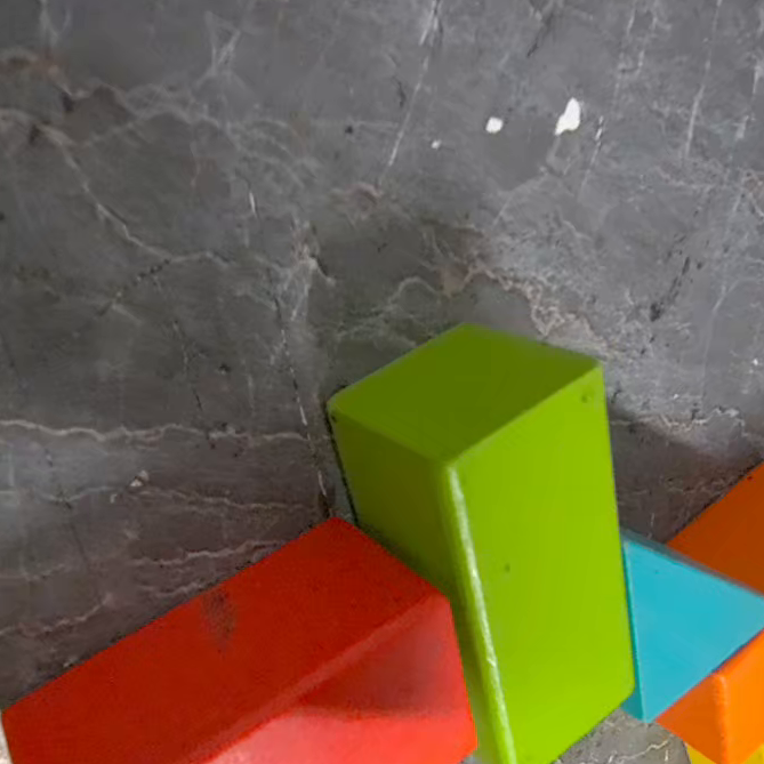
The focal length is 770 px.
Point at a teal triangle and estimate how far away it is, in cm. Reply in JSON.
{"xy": [694, 616], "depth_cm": 13.3}
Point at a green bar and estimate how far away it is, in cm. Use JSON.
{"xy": [466, 431], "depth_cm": 10.1}
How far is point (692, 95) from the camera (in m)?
0.139
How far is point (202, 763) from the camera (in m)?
0.092
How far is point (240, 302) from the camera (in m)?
0.110
